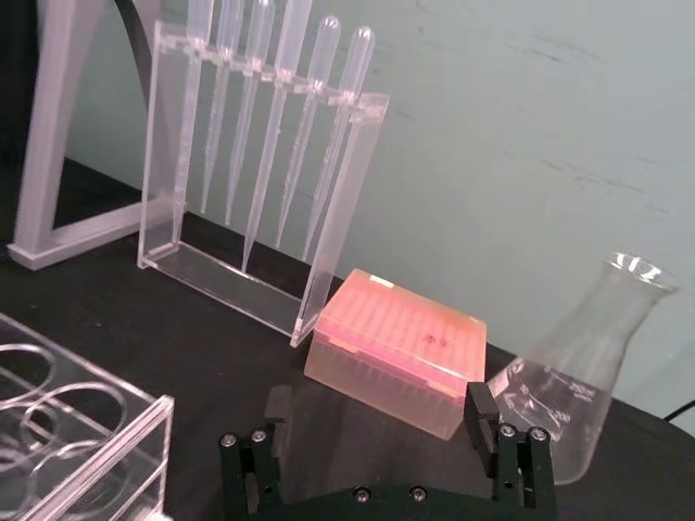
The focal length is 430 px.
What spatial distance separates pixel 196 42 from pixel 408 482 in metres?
0.316

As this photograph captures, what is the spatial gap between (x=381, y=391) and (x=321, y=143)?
499 mm

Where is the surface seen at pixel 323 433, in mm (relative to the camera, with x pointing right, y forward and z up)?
(-15, 268, -108)

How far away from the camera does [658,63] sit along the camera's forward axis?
20.53 inches

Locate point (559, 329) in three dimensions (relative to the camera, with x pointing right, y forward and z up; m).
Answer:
(0.140, 0.279, -0.045)

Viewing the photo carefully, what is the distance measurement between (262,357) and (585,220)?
20.89 inches

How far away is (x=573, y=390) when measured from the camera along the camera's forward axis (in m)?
0.263

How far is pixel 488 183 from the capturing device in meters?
0.639

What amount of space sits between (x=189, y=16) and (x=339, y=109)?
0.395 ft

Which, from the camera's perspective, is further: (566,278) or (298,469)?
(566,278)

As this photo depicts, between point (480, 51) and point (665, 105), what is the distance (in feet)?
0.792

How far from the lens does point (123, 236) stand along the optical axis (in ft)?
1.281

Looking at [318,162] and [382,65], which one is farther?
[318,162]

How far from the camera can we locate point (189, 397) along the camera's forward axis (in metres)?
0.262

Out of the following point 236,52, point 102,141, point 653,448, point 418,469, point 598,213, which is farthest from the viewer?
point 102,141

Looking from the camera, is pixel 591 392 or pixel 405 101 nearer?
pixel 591 392

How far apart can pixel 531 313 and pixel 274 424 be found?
0.655 meters

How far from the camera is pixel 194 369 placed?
282 millimetres

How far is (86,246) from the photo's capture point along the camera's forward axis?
35.5cm

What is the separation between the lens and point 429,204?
67.8cm

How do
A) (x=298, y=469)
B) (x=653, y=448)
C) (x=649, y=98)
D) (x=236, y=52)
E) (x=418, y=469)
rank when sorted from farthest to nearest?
1. (x=649, y=98)
2. (x=653, y=448)
3. (x=236, y=52)
4. (x=418, y=469)
5. (x=298, y=469)

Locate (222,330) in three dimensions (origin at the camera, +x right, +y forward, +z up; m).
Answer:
(-0.094, 0.322, -0.052)

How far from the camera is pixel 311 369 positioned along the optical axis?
0.989 ft
